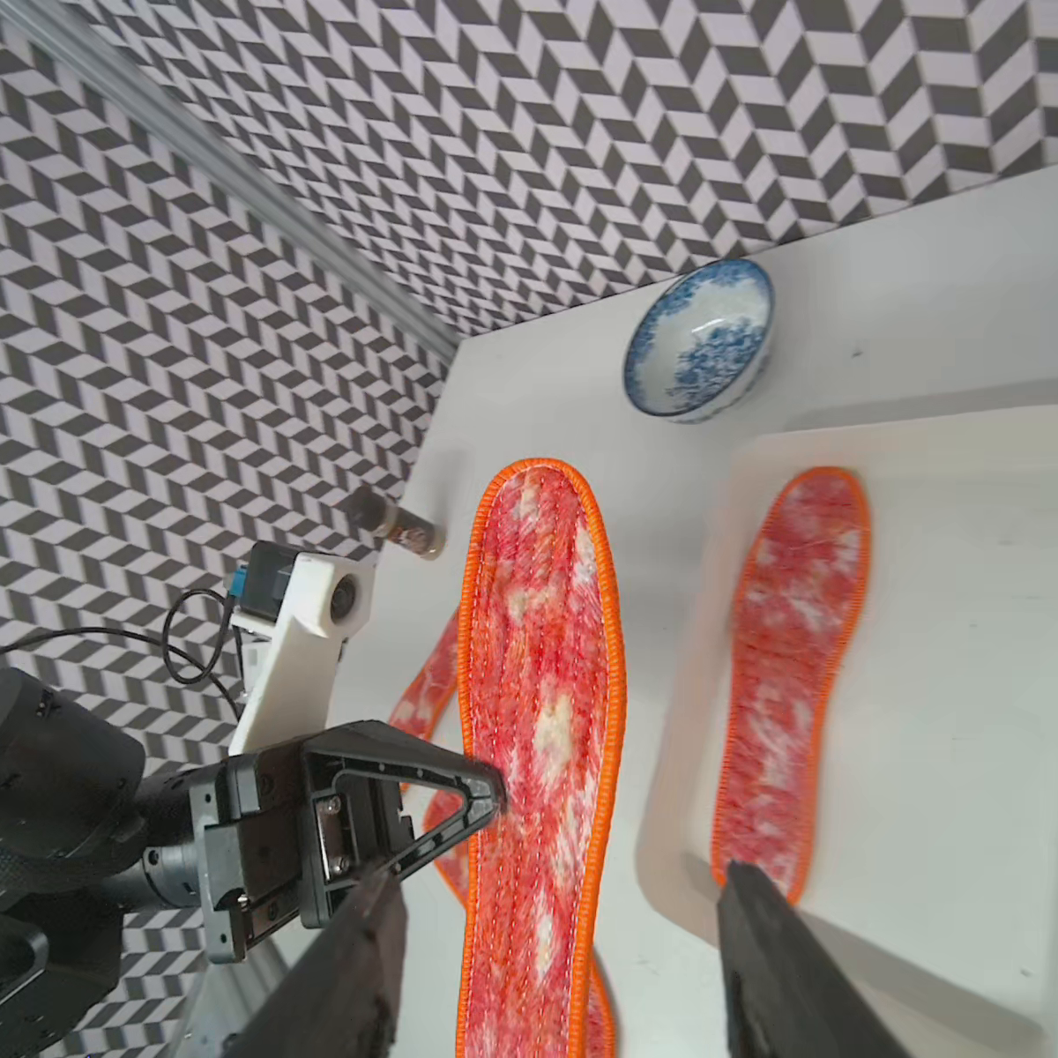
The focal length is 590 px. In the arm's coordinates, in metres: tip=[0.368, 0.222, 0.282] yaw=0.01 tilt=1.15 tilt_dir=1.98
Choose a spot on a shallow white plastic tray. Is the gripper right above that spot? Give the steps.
Shallow white plastic tray: at (937, 905)
Spot straight below the gripper: (909, 920)
Error right in the picture ≈ 0.013 m
Error up in the picture ≈ 0.005 m
Picture right, in the arm's axes = (cos(yaw), sin(yaw)) = (cos(0.01), sin(0.01)) = (1.000, 0.010)
Picture up, in the arm's axes = (-sin(yaw), cos(yaw)) = (-0.010, 1.000)
Move = error right × picture right + error up × picture up = 0.013 × (1.000, 0.010) + 0.005 × (-0.010, 1.000) = (0.013, 0.005) m
Target = tip + move = (0.368, 0.222) + (0.013, 0.005) = (0.381, 0.227) m
Distance to move = √(0.013² + 0.005²) = 0.014 m
Lined up (within 0.02 m)? 0.014 < 0.02, so yes
